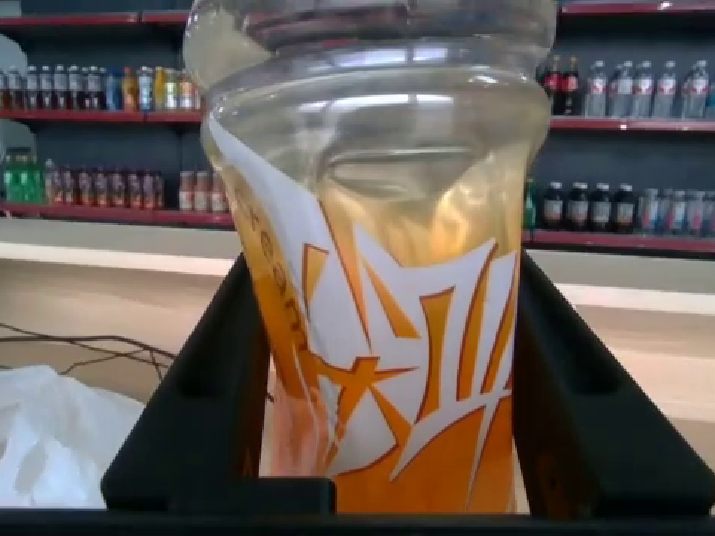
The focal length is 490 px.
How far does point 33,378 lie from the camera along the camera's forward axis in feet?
1.358

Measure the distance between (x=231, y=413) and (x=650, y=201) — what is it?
6.674ft

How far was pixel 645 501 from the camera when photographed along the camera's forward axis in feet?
0.206

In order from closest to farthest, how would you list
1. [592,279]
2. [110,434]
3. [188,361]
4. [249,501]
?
[249,501] → [188,361] → [110,434] → [592,279]

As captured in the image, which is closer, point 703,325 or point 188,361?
point 188,361

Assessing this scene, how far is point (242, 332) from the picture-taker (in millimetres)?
91

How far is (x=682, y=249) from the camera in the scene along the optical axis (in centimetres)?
175.2

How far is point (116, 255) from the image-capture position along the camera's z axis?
53.1 centimetres

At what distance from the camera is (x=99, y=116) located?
1900 millimetres

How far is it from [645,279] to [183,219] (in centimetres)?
183.7

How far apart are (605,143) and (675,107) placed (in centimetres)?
26.4

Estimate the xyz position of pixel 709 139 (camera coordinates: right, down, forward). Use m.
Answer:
(1.315, -0.481, 1.837)

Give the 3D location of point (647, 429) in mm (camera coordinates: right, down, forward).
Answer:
(42, 24, 72)

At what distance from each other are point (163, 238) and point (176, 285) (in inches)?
2.71

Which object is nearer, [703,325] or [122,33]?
[703,325]

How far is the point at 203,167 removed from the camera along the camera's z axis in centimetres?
214.4

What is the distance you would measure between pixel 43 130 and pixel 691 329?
250.3cm

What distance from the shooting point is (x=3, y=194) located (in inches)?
72.47

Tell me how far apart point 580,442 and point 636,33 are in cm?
219.7

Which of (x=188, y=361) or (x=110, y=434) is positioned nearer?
(x=188, y=361)

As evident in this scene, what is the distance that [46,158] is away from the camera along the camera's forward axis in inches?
86.60

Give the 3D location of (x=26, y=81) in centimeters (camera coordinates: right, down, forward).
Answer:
(-129.9, -73.4, 187.1)

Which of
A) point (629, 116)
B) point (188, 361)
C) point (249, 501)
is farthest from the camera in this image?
point (629, 116)
